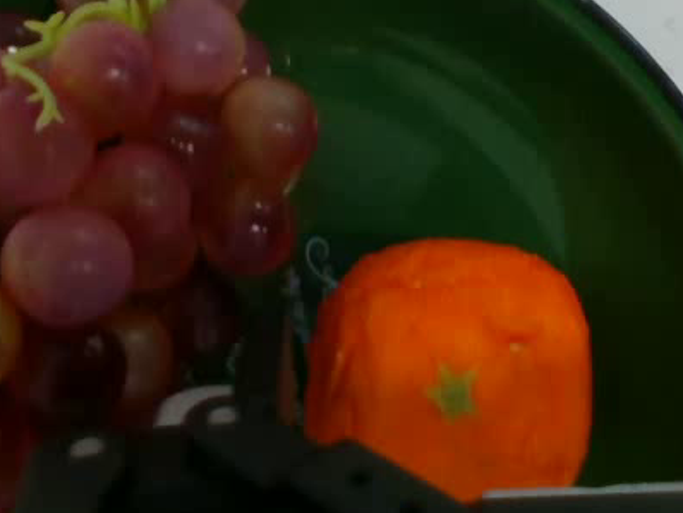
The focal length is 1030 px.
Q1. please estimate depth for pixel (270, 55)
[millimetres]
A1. about 245 millimetres

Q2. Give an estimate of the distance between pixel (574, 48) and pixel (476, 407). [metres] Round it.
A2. about 0.08 metres

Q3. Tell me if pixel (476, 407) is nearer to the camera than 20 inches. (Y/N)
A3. Y

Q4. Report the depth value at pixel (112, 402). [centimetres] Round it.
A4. about 19 centimetres

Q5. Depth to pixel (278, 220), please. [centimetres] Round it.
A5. about 21 centimetres

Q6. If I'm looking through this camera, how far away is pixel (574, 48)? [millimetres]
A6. about 223 millimetres

